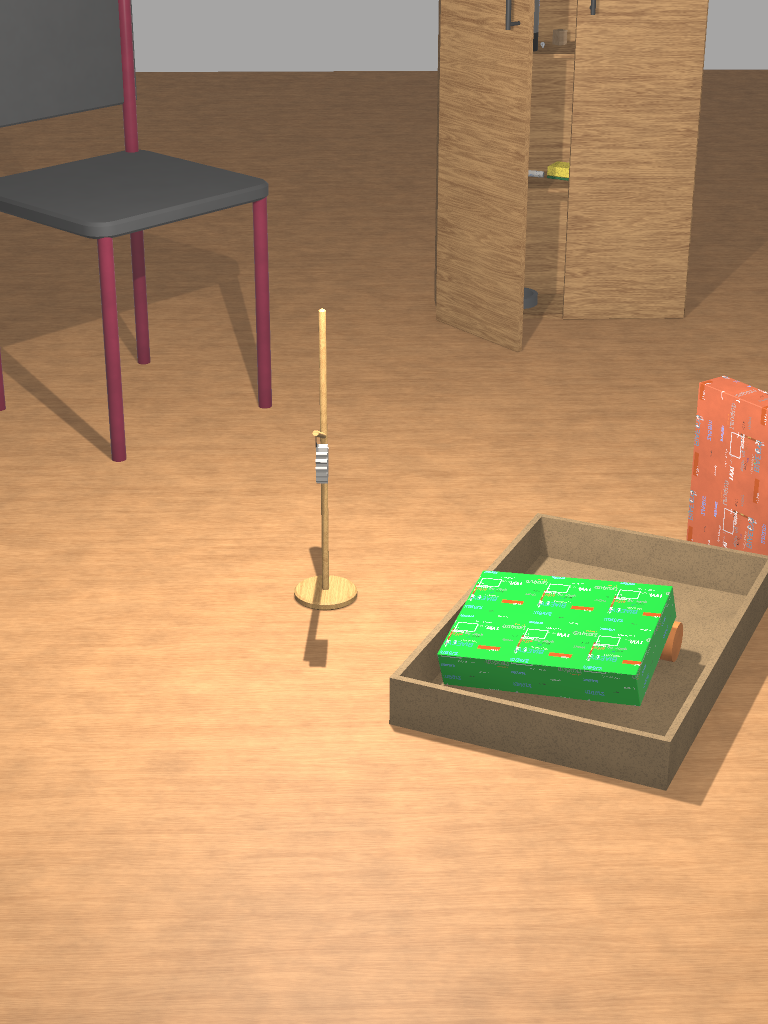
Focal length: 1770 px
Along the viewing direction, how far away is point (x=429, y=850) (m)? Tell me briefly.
Point (x=429, y=850) sits about 2.21 m away.
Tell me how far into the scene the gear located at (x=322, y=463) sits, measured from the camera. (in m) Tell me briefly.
Around 2.52 m.
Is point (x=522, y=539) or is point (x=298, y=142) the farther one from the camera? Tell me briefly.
That would be point (x=298, y=142).
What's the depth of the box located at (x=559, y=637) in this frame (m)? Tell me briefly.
Around 2.52 m.
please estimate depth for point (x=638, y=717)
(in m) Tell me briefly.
It's roughly 2.49 m from the lens.
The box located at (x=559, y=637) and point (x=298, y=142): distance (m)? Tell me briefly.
Roughly 3.53 m in a straight line.
